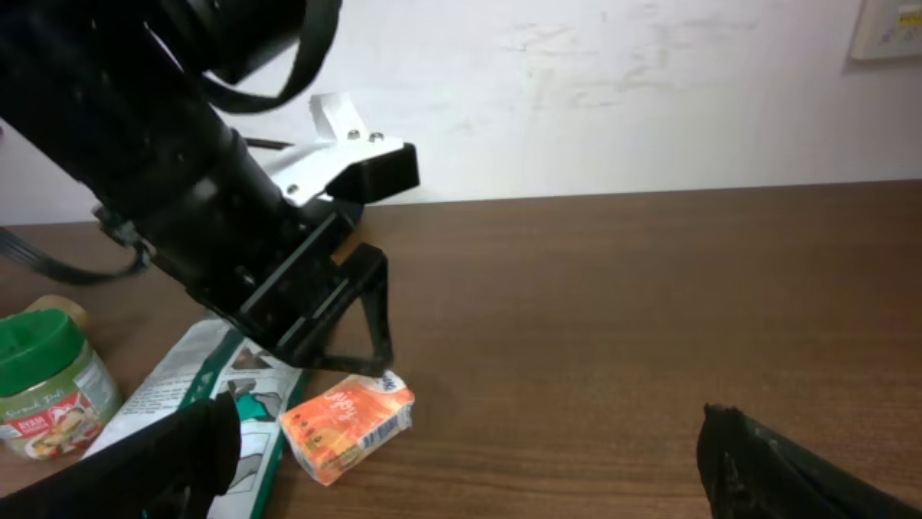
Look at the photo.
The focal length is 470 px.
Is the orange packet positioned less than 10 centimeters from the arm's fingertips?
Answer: no
